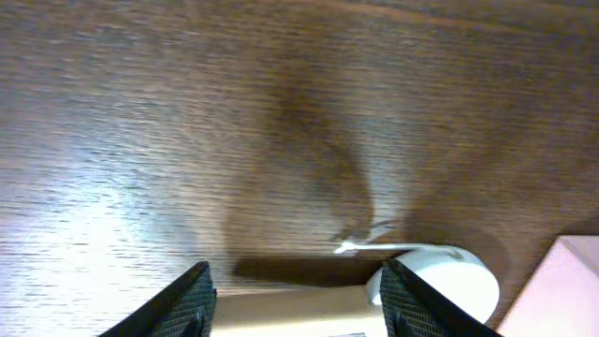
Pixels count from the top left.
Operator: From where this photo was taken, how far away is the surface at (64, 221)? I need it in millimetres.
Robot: 95
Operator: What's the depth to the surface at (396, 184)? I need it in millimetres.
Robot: 94
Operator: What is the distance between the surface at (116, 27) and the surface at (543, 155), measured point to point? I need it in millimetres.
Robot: 121
